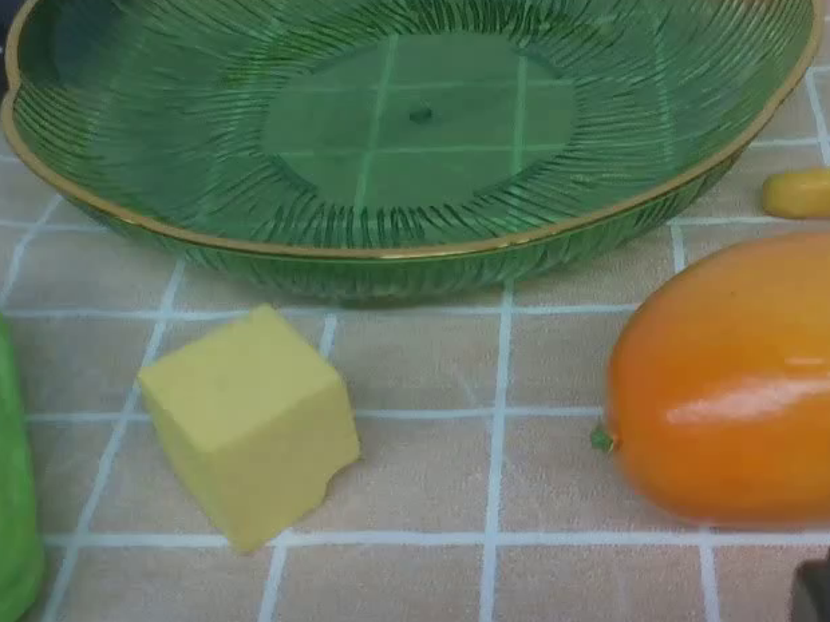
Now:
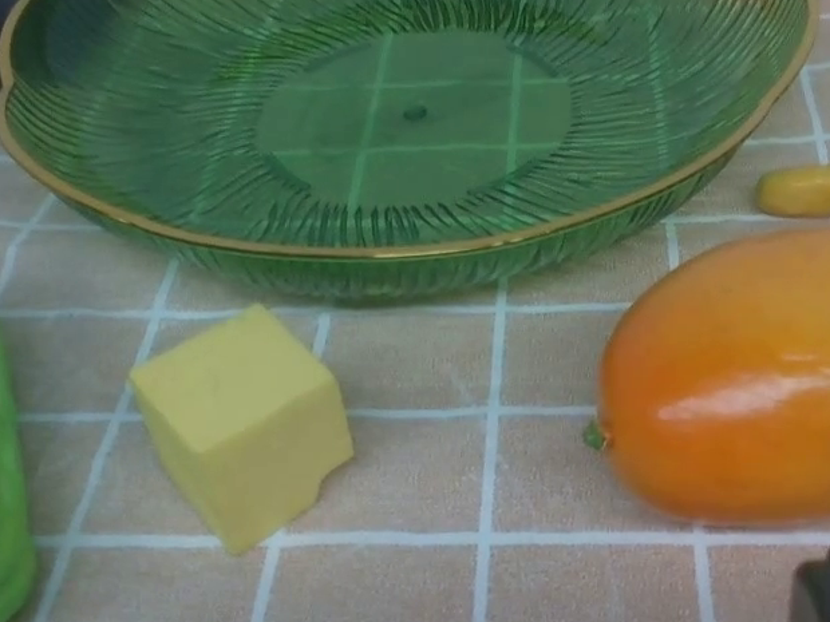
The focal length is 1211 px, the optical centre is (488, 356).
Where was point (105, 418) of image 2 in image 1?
[112, 417]
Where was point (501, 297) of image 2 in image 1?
[507, 298]
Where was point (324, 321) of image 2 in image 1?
[331, 322]
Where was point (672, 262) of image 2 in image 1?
[678, 264]
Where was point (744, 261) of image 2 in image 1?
[751, 263]
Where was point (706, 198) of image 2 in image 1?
[711, 200]
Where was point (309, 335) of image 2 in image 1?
[316, 335]
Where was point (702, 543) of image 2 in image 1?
[707, 544]
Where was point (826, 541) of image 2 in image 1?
[828, 541]
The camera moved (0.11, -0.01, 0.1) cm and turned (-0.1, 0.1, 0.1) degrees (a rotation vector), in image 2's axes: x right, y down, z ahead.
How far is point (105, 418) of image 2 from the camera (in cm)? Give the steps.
Same point in image 1: (112, 417)
Lens distortion: small
With the camera's turn undone = (112, 417) rotated by (0.1, -0.1, -0.1) degrees = (110, 416)
Disparity in x = 110 − 105 = 5 px, too small to triangulate
Depth ≈ 31.0 cm
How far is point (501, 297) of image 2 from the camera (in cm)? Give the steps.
Same point in image 1: (507, 298)
Lens distortion: small
With the camera's turn undone = (507, 298) rotated by (0.1, -0.1, -0.1) degrees = (505, 296)
Disparity in x = 505 − 501 = 4 px, too small to triangulate
Depth ≈ 33.4 cm
